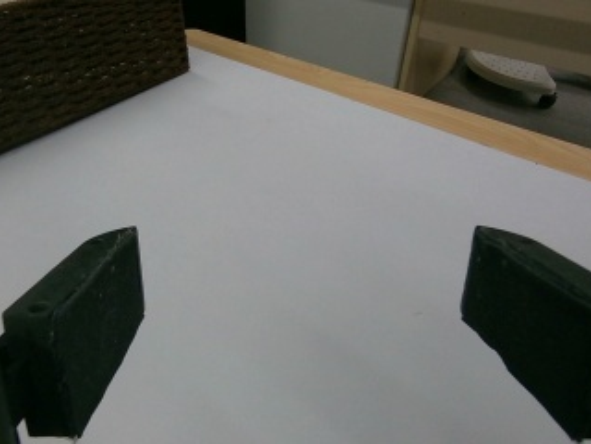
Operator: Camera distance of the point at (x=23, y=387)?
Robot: 6 centimetres
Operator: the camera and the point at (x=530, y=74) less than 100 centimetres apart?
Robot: nope
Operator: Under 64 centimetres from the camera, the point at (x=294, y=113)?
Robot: yep
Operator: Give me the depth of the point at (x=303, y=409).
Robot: 22 centimetres
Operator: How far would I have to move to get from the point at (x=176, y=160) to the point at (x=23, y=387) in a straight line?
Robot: 34 centimetres
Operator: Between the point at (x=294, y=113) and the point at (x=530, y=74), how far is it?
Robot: 155 centimetres
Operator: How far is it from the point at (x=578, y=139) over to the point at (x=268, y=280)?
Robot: 162 centimetres
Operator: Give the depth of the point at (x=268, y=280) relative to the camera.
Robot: 28 centimetres
